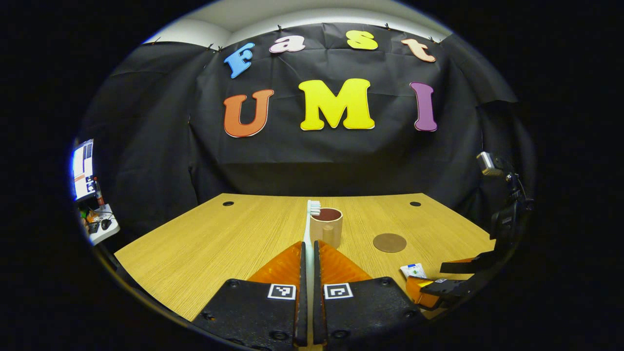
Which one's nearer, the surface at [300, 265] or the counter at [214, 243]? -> the surface at [300, 265]
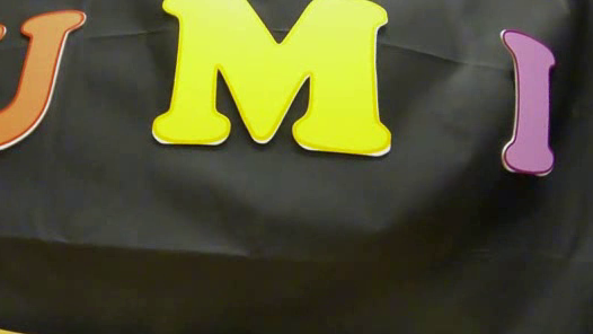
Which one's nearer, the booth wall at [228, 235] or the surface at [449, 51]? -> the booth wall at [228, 235]
